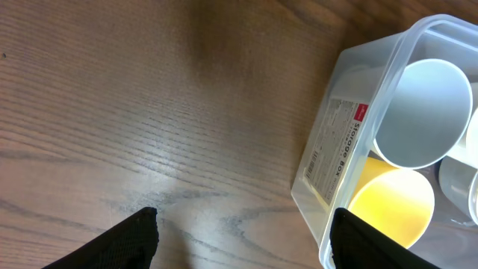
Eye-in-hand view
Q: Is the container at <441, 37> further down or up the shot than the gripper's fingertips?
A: up
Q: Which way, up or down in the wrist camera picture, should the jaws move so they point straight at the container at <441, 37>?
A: up
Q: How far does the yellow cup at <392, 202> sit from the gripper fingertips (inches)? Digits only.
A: 6.7
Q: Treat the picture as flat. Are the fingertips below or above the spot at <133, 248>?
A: above
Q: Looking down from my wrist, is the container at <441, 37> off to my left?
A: no
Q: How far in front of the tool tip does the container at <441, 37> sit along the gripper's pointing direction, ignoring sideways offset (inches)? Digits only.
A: 3.9
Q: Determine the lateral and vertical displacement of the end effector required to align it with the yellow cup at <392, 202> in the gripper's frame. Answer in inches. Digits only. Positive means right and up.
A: (5.1, -2.7)
